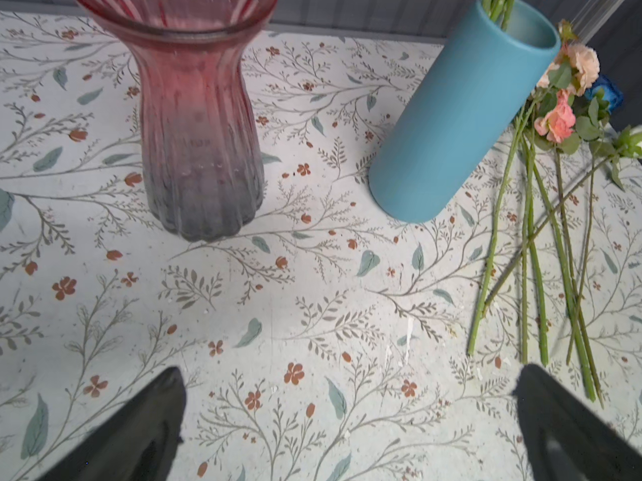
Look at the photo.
**From the camera's perspective, should a hand pushing the blue vase sideways toward the gripper start on its left or right side?**
right

**Which side of the blue vase is its near side to the gripper, right or left, as the camera sees it?**
left

